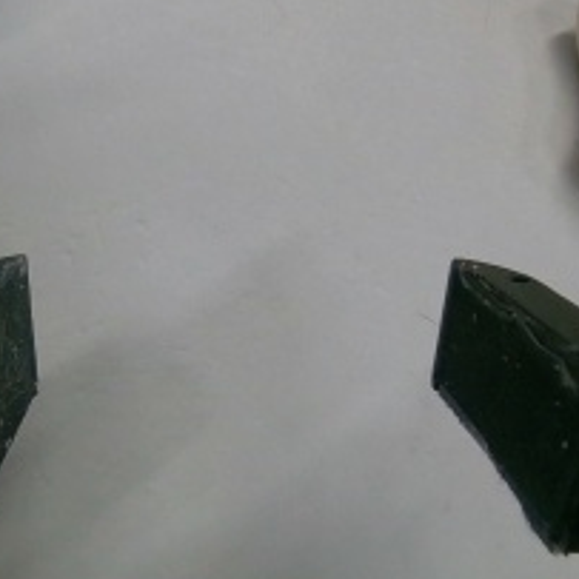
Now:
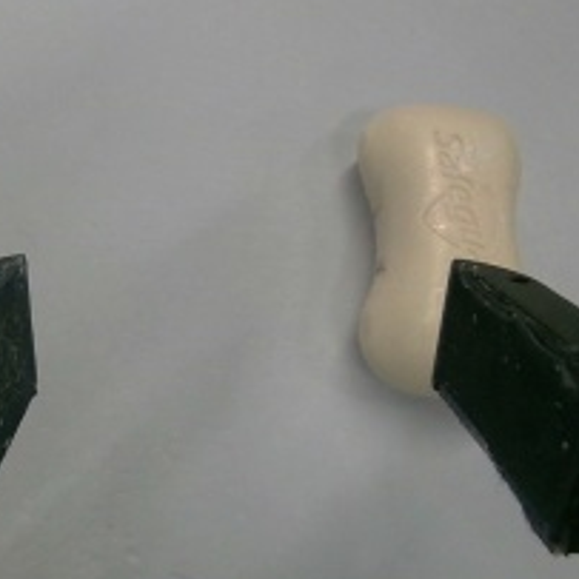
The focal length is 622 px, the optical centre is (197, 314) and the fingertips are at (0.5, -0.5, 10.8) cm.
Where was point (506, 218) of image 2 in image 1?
out of view
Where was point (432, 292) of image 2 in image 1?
out of view
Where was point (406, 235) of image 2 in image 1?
out of view
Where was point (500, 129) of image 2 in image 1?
out of view
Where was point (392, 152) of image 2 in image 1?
out of view
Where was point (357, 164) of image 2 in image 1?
[571, 27]
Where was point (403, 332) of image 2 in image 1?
out of view
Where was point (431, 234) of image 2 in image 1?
out of view
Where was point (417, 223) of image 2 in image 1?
out of view
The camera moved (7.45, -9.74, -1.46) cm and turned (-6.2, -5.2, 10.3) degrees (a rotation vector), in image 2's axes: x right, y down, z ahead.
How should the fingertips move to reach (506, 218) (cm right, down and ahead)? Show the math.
In image 1: out of view, so can't triangulate
Depth ≈ 17.6 cm
Right of the camera = (x - centre x) × depth / focal length = (506 - 197) × 17.6 / 622 = 8.7 cm
Down from the camera = (y - centre y) × depth / focal length = (218 - 314) × 17.6 / 622 = -2.7 cm
Offset = (right, down, depth) - fingertips = (8.7, -2.7, 17.6) - (0.5, -0.5, 10.8) = (8.2, -2.2, 6.8) cm
Would the fingertips close on that exact spot? no
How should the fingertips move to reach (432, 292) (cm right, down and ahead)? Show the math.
In image 1: out of view, so can't triangulate
Depth ≈ 16.8 cm
Right of the camera = (x - centre x) × depth / focal length = (432 - 197) × 16.8 / 622 = 6.3 cm
Down from the camera = (y - centre y) × depth / focal length = (292 - 314) × 16.8 / 622 = -0.6 cm
Offset = (right, down, depth) - fingertips = (6.3, -0.6, 16.8) - (0.5, -0.5, 10.8) = (5.8, -0.1, 6.0) cm
Would the fingertips close on that exact spot? no
